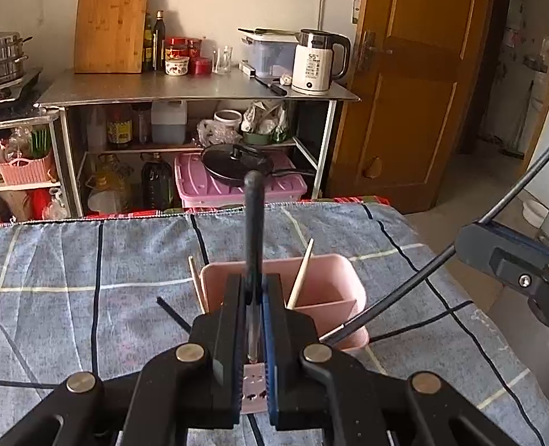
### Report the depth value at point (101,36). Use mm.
1195 millimeters

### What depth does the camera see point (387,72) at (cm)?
139.9 centimeters

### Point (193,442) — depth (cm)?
30.2 centimeters

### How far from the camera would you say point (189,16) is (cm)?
132.1 centimeters

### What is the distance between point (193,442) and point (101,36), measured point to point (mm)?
1487 millimeters

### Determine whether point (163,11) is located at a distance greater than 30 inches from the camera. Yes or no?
yes

